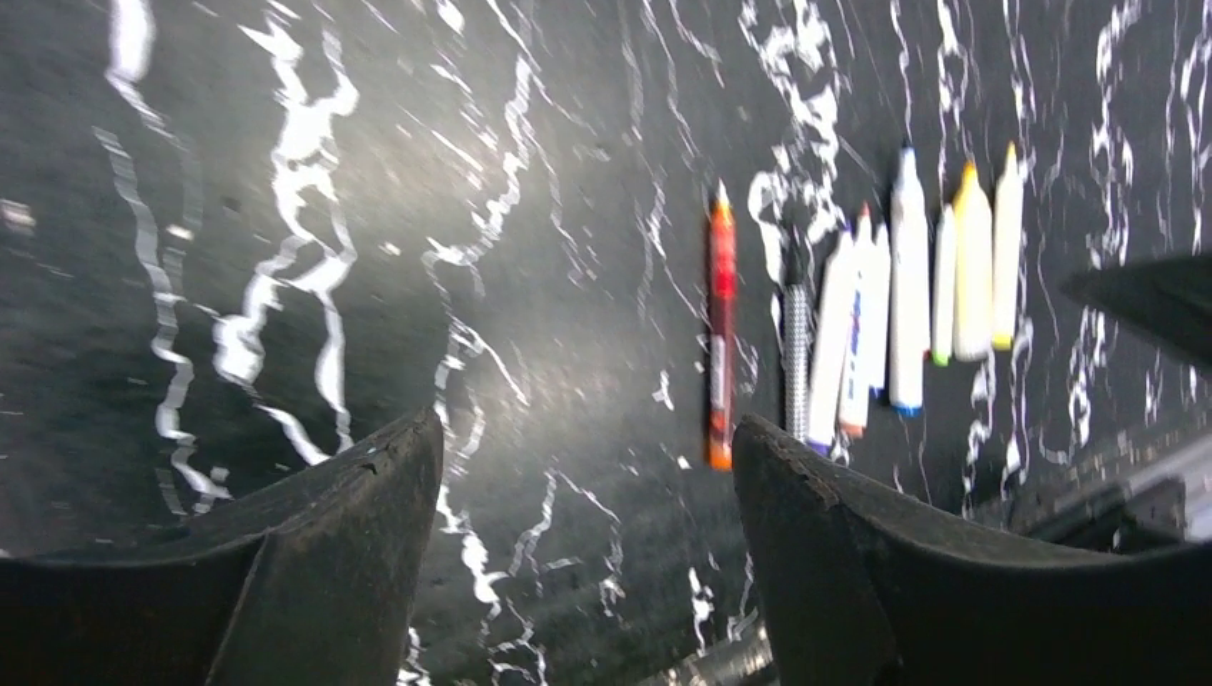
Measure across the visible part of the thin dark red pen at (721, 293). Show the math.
Actual size ≈ 12.6 cm
Endpoints: (720, 469), (723, 182)
Size in the image = √((723 − 720)² + (469 − 182)²) = 287 px
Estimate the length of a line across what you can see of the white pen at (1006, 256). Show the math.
Actual size ≈ 11.7 cm
Endpoints: (1004, 349), (1010, 145)
Size in the image = √((1010 − 1004)² + (349 − 145)²) = 204 px
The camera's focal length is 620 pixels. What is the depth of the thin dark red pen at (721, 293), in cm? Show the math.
Distance from the camera = focal length × actual size / size in the image = 620 × 12.6 / 287 = 27.2 cm
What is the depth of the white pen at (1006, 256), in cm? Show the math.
Distance from the camera = focal length × actual size / size in the image = 620 × 11.7 / 204 = 35.6 cm
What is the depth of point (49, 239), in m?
0.169
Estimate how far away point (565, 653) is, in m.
0.258
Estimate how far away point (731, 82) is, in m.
0.262
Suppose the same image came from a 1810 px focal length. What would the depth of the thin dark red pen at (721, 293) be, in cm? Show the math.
Distance from the camera = focal length × actual size / size in the image = 1810 × 12.6 / 287 = 79.5 cm
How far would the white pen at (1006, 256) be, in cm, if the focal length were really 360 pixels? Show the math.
Distance from the camera = focal length × actual size / size in the image = 360 × 11.7 / 204 = 20.6 cm
